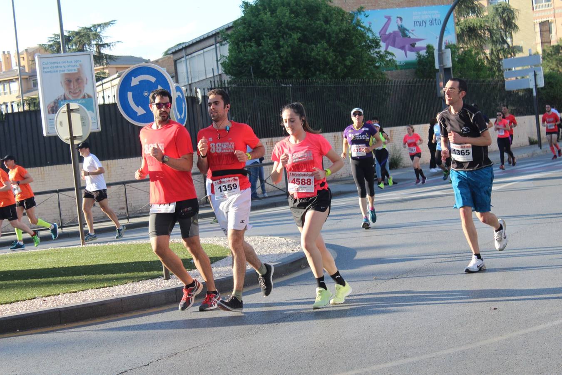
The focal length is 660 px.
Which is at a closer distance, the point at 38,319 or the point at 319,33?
the point at 38,319

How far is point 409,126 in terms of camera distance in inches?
810

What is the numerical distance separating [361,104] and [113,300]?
20282 mm

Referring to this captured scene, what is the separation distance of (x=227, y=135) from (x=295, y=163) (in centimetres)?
70

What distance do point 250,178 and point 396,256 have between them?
440 inches

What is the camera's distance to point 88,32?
49.7 m

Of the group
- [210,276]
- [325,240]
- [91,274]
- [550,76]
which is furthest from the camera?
[550,76]

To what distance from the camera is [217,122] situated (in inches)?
248

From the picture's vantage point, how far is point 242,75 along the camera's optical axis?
2755 cm

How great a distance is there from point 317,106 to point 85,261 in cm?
1564

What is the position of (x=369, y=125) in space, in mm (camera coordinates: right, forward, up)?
(1475, 10914, 1026)

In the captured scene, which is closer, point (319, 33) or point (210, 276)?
point (210, 276)

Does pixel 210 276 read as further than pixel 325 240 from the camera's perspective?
No

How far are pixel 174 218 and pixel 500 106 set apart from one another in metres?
30.9

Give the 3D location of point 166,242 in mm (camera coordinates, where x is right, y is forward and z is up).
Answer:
(-1052, 6035, -502)

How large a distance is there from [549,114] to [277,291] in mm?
18351

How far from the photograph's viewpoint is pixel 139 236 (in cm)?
1431

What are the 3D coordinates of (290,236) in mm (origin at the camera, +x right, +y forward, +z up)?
(163, 11453, -844)

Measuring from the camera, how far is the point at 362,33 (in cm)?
2811

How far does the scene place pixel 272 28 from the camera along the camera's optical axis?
1054 inches

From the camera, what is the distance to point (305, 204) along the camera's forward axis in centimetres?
621

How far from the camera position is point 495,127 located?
20047mm

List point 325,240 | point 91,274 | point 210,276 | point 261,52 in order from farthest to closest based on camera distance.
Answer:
point 261,52 > point 325,240 > point 91,274 > point 210,276
